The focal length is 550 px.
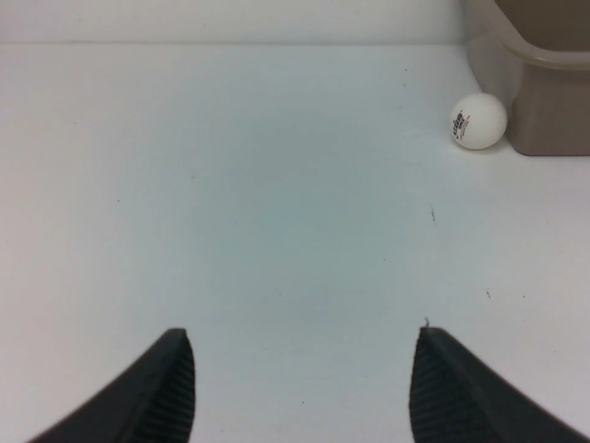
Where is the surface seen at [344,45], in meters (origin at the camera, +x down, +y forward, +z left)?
(-0.175, 0.556, -0.049)

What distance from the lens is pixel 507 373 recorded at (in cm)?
27.0

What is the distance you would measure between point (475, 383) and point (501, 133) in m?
0.343

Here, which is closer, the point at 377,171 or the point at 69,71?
the point at 377,171

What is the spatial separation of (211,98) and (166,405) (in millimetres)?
403

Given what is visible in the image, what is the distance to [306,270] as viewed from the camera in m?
0.320

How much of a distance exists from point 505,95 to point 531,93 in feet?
0.136

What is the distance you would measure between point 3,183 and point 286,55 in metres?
0.281

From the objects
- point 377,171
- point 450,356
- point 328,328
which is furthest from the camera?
point 377,171

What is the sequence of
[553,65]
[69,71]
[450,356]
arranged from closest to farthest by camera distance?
[450,356]
[553,65]
[69,71]

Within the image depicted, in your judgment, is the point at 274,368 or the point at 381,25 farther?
the point at 381,25

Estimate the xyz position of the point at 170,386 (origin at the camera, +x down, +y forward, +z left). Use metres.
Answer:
(0.029, 0.097, 0.022)

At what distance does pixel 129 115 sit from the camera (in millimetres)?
450

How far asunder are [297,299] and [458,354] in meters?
0.205

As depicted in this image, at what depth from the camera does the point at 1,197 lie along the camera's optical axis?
366 mm

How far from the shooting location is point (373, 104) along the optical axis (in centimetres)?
46.4

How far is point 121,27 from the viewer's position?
0.556 meters

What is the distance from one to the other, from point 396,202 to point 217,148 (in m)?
0.139

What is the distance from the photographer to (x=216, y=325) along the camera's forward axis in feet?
0.944

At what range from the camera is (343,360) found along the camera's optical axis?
27.3 cm

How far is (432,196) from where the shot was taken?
372mm

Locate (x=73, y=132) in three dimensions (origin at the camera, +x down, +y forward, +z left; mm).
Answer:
(-68, 428, 170)

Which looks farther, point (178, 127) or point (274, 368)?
point (178, 127)
